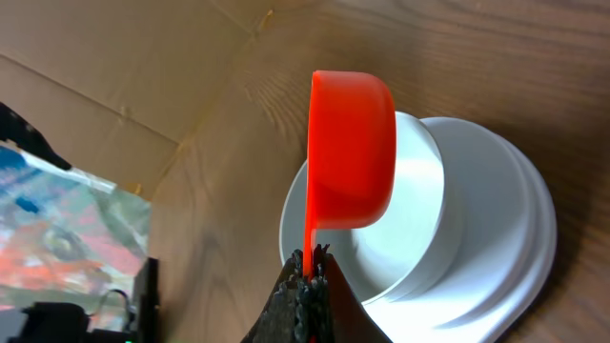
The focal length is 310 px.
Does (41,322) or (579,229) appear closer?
(579,229)

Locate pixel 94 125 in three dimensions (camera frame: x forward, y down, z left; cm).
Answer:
(83.0, -12.1, 56.1)

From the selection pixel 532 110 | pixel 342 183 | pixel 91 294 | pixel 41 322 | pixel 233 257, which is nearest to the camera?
pixel 342 183

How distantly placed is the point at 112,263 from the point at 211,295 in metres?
0.82

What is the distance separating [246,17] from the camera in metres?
0.85

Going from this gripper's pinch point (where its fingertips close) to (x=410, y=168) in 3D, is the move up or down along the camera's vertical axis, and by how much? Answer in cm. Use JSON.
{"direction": "up", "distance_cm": 3.6}

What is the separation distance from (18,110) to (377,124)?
38.96 inches

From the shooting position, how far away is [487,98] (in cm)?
23.7

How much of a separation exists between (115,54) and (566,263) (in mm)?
930

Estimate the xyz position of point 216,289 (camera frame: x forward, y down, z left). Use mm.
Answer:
(416, 161, 115)

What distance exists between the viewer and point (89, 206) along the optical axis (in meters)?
0.93

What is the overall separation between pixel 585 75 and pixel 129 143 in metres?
0.96

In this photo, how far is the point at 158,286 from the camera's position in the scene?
58.0 cm

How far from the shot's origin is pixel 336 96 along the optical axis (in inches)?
3.94

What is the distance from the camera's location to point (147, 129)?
878mm

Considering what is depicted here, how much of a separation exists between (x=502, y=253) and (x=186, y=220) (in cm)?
58.3

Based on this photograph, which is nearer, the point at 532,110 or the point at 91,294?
the point at 532,110

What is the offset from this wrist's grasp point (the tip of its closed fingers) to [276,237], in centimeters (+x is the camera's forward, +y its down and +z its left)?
(26.9, 4.5, 2.9)

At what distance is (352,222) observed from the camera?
101mm

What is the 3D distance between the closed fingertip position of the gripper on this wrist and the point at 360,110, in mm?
57

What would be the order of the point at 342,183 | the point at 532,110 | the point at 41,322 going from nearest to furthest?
1. the point at 342,183
2. the point at 532,110
3. the point at 41,322

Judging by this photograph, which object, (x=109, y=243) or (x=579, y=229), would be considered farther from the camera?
(x=109, y=243)

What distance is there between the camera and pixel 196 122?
0.92m

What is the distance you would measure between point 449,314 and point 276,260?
0.21 m

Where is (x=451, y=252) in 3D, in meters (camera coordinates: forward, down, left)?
(0.155, 0.042, -0.075)

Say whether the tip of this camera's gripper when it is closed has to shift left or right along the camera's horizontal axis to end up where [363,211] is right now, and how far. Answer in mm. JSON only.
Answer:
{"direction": "right", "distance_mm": 20}

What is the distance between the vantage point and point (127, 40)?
0.77m
